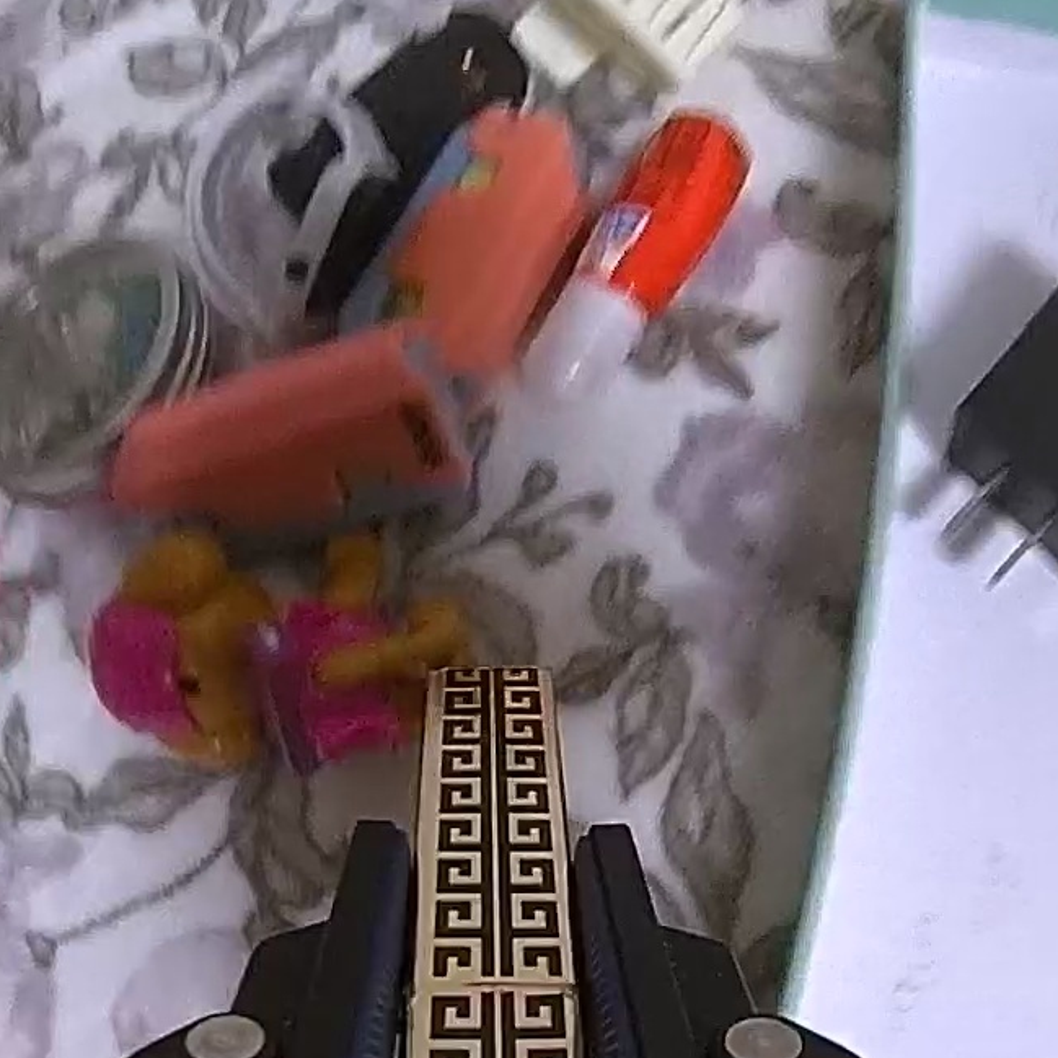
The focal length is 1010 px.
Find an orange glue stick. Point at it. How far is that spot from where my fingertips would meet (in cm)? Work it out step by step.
Where the fingertips would meet: at (488, 864), depth ≈ 12.9 cm
Orange glue stick: at (656, 230), depth ≈ 19.9 cm
Ahead = object depth - fingertip depth = 19.9 - 12.9 = 7.0 cm
Right of the fingertips ≈ 3.6 cm
Down from the fingertips ≈ -11.1 cm
Straight-line distance = √(ahead² + right² + down²) = √(7.0² + 3.6² + (-11.1)²) = 13.6 cm
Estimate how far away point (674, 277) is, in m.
0.203
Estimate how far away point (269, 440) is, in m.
0.188
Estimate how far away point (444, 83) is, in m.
0.226
